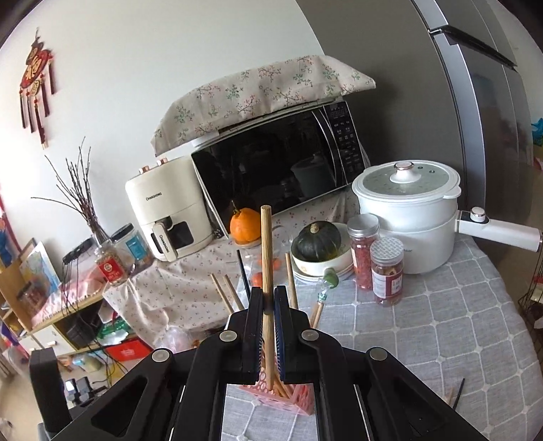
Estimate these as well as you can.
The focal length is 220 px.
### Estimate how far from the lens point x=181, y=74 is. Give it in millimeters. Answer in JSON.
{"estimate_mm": 676}

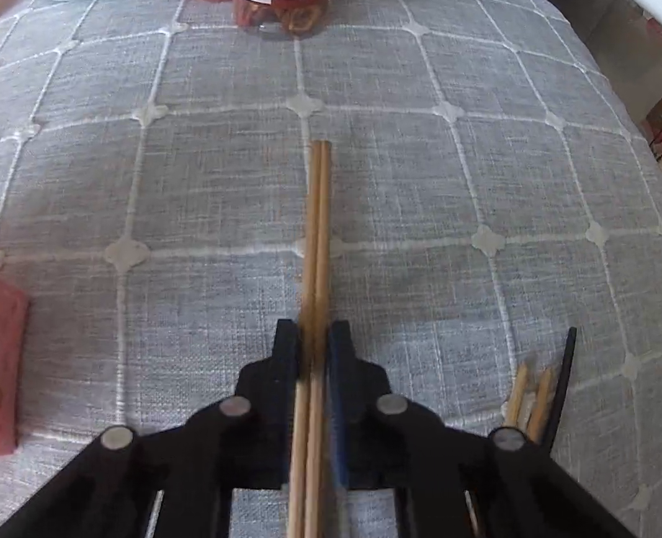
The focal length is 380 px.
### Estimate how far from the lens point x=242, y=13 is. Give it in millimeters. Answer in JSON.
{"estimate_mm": 169}

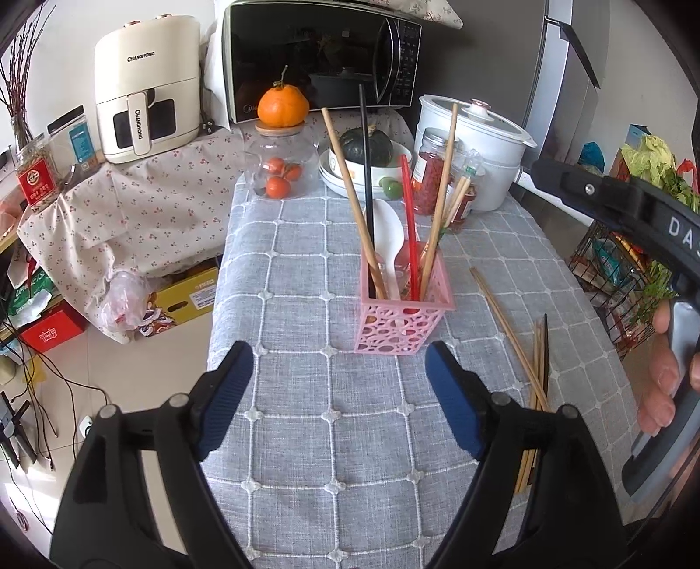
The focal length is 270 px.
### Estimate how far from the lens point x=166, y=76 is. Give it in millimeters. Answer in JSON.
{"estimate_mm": 307}

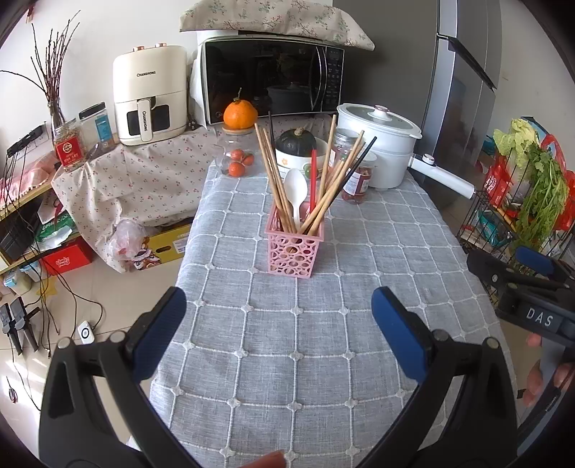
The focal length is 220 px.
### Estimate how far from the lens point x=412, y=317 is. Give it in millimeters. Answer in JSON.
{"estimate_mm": 74}

